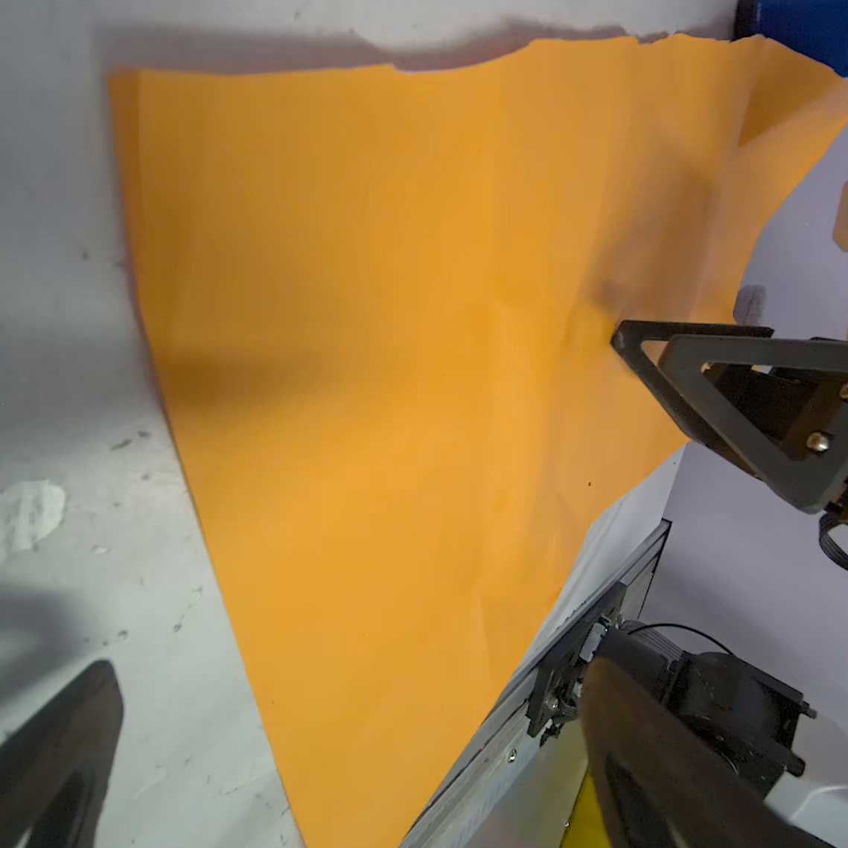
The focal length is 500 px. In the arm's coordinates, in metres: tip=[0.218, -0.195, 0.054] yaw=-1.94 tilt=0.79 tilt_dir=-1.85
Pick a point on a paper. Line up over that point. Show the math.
Paper: at (401, 242)
Spot straight below the gripper: (224, 576)
Error right in the image ≈ 0.056 m
Error up in the image ≈ 0.070 m
Image right, in the arm's axes = (cos(yaw), sin(yaw)) = (cos(-1.94), sin(-1.94)) = (-0.361, -0.933)
Image up, in the arm's axes = (-sin(yaw), cos(yaw)) = (0.933, -0.361)
Move = error right × image right + error up × image up = 0.056 × (-0.361, -0.933) + 0.070 × (0.933, -0.361) = (0.045, -0.078) m
New position = tip + move = (0.218, -0.195) + (0.045, -0.078) = (0.263, -0.273) m
Distance to move = √(0.045² + (-0.078)²) = 0.090 m
Lined up before the move (within 0.02 m)? 0.090 ≥ 0.02, so no
